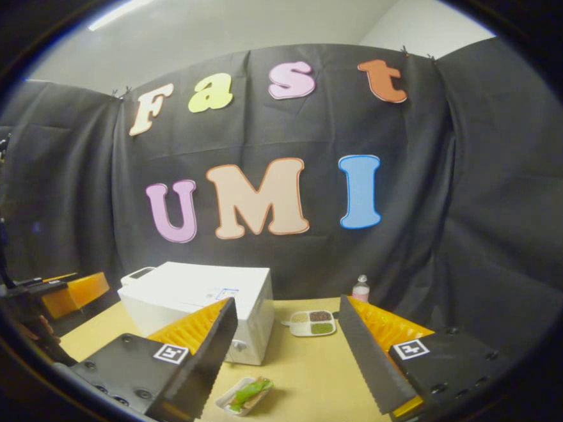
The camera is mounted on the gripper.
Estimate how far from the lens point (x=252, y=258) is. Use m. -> 0.790 m
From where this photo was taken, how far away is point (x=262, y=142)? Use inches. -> 27.8 in
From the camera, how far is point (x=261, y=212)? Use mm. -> 748 mm
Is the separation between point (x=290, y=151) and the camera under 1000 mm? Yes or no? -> yes
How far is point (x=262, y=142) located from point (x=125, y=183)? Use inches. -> 29.9 in
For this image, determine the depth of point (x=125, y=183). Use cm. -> 82.7 cm
